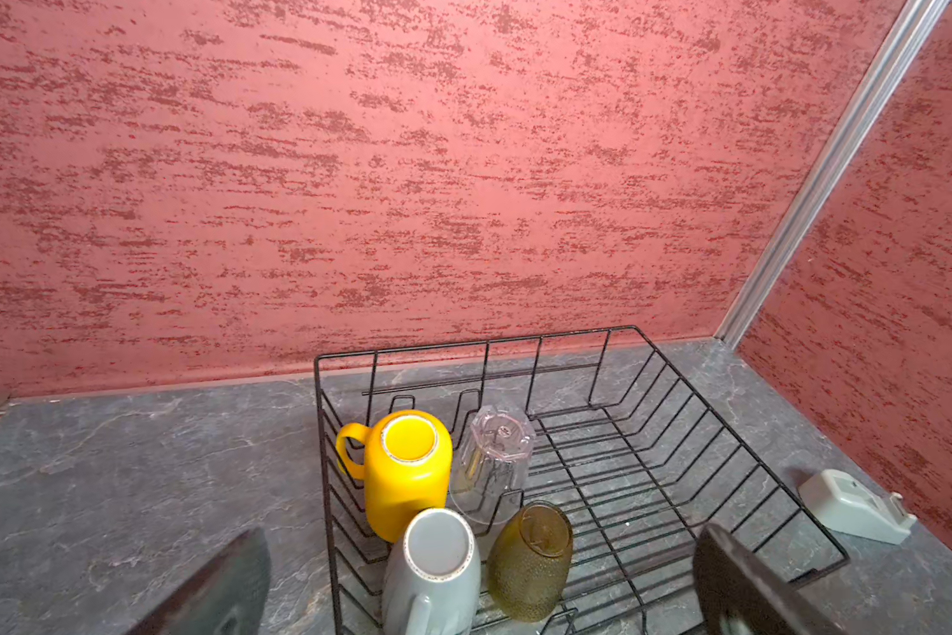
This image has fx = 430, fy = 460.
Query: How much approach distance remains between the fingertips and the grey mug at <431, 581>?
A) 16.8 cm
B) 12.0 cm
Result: B
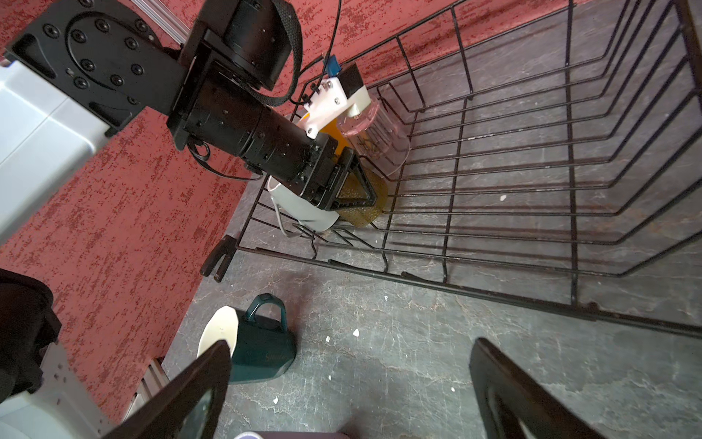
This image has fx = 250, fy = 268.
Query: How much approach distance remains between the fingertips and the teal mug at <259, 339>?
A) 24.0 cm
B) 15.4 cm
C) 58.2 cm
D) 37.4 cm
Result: B
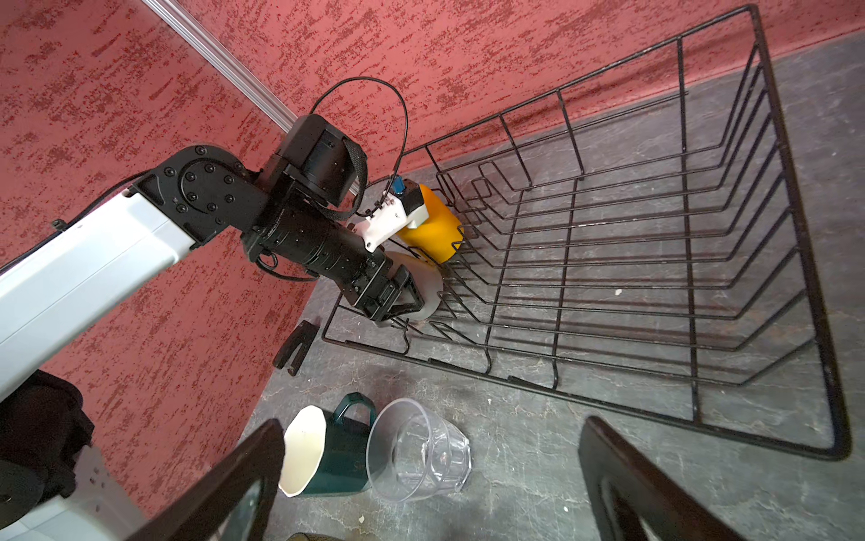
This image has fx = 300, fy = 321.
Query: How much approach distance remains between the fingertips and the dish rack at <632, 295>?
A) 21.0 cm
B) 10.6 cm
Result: A
